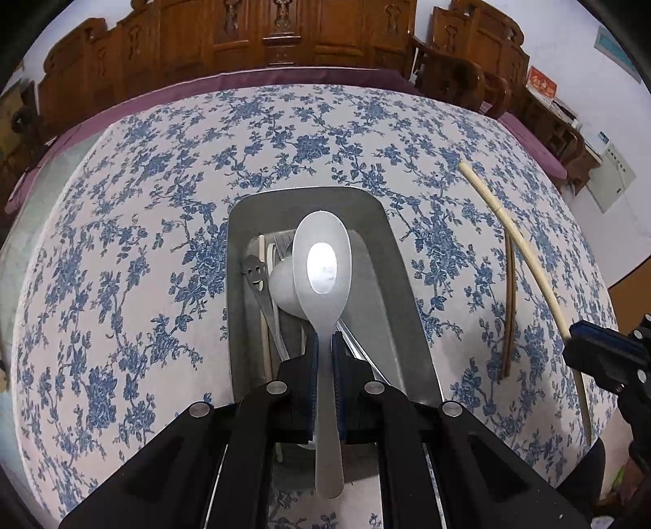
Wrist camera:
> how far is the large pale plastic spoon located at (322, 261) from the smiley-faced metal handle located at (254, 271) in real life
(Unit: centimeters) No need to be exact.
I get 10 centimeters.
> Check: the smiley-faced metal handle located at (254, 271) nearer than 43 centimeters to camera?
yep
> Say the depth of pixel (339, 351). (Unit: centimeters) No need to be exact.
It's roughly 10 centimeters from the lens.
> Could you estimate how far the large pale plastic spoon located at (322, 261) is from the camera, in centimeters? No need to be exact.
It's 13 centimeters away.
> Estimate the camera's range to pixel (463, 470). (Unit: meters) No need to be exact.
Around 0.04 meters.
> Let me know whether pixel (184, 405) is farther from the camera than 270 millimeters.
nope
